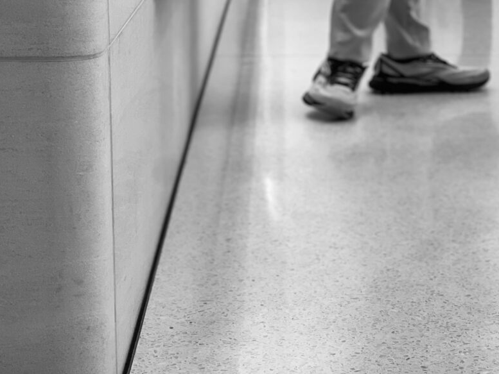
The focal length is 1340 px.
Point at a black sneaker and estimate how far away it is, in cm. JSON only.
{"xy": [425, 76], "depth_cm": 341.4}
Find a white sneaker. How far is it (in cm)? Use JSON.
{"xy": [335, 88], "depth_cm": 319.5}
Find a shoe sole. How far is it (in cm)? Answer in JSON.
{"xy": [421, 86], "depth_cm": 341.9}
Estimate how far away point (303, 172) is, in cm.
286.6
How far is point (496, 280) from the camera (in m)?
2.430
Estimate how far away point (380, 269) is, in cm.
246.4
